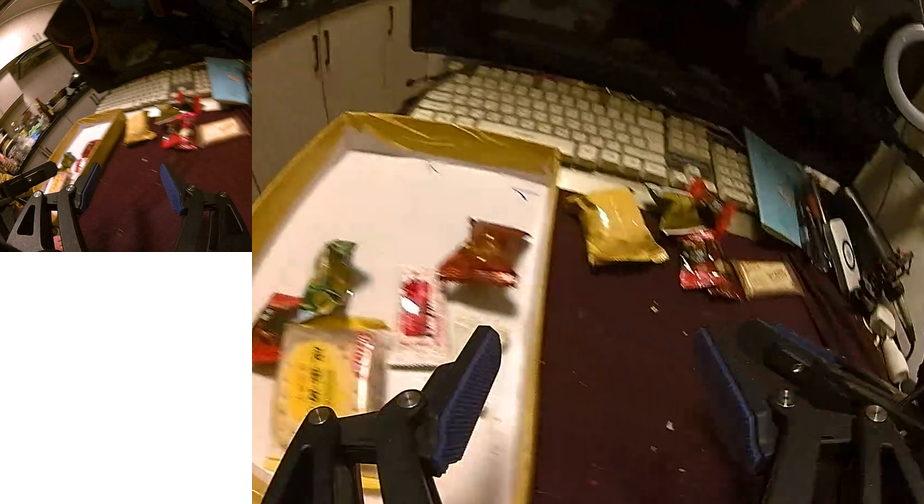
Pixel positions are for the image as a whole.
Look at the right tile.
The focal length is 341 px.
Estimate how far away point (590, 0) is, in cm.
31.7
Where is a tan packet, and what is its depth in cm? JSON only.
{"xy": [769, 277], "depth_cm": 30.6}
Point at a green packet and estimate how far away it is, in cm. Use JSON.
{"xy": [330, 278], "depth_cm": 15.5}
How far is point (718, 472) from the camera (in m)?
0.173
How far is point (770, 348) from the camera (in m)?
0.139
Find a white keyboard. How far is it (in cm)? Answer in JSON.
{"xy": [557, 122], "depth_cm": 34.6}
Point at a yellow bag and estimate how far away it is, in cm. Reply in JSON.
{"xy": [619, 225], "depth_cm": 26.9}
